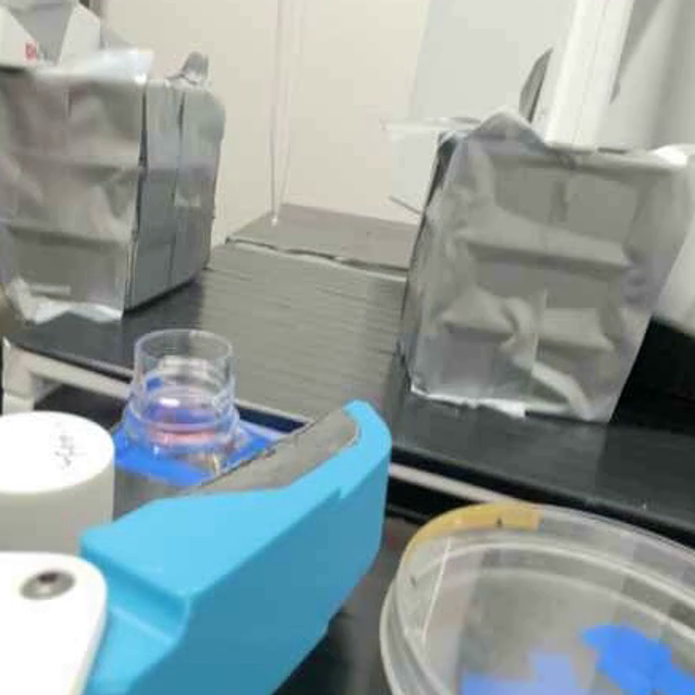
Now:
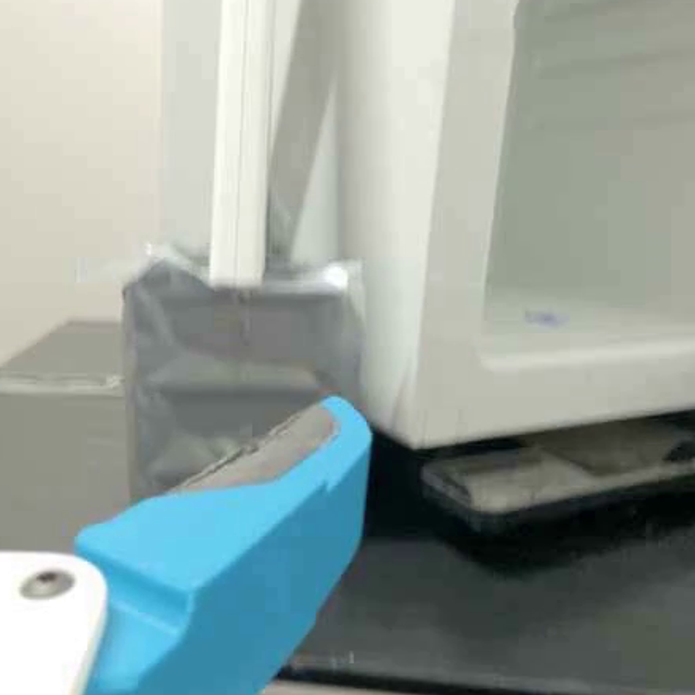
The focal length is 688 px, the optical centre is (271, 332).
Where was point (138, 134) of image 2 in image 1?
[364, 28]
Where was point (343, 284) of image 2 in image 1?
[681, 163]
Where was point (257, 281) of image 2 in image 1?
[594, 145]
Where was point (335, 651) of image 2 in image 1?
[627, 499]
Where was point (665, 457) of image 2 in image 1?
out of view
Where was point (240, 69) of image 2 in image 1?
out of view
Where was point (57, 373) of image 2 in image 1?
[290, 245]
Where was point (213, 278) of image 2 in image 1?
[550, 137]
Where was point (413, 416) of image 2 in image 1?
out of view
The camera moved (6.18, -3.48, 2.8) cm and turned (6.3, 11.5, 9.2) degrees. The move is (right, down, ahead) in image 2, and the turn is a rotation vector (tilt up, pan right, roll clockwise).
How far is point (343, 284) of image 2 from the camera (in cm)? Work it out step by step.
Same point in image 1: (681, 163)
Lens distortion: small
With the camera's turn undone = (681, 163) rotated by (-6.3, -11.5, -9.2) degrees = (483, 206)
Parallax in x = 483 − 343 = 140 px
Pixels from centre = 483 − 271 = 212 px
Depth = (focal length × move right − pixels from centre × move ahead) / parallax = (688 × 6.18 − 212 × 2.8) / 140 = (4251.84 − 593.6) / 140 = 3658.24 / 140 = 26.1 cm
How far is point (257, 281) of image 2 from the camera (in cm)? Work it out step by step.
Same point in image 1: (594, 145)
Lens distortion: small
With the camera's turn undone = (594, 145) rotated by (-6.3, -11.5, -9.2) degrees = (408, 199)
Parallax in x = 408 − 257 = 151 px
Pixels from centre = 408 − 271 = 137 px
Depth = (focal length × move right − pixels from centre × move ahead) / parallax = (688 × 6.18 − 137 × 2.8) / 151 = (4251.84 − 383.6) / 151 = 3868.24 / 151 = 25.6 cm
